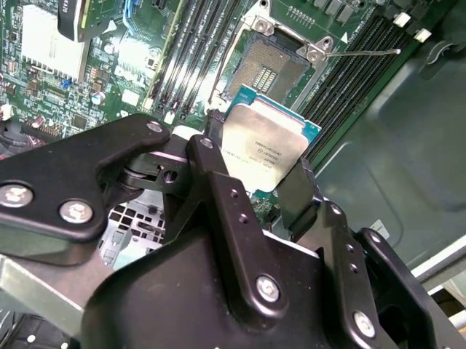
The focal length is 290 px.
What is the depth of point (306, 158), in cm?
27.7
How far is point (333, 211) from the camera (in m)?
0.121
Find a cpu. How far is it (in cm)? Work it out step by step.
Pixel: (266, 142)
Edge pixels: (224, 124), (294, 164)
Size in the image = sqrt((294 - 224)^2 + (164 - 124)^2) = 81 px
Real size: about 4.2 cm
Depth = focal length * real size / size in the image = 290 * 4.2 / 81 = 15.0 cm
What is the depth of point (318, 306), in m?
0.076
